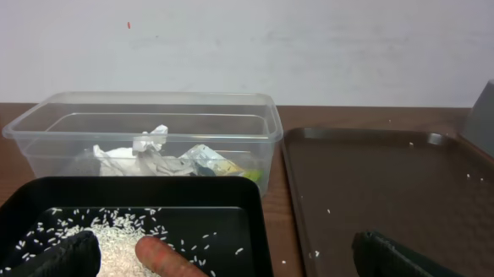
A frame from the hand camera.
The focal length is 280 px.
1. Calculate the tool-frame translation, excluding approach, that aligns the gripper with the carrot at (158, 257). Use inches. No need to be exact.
left: 2 in and down: 5 in
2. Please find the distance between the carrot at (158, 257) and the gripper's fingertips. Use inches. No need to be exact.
approx. 7 in
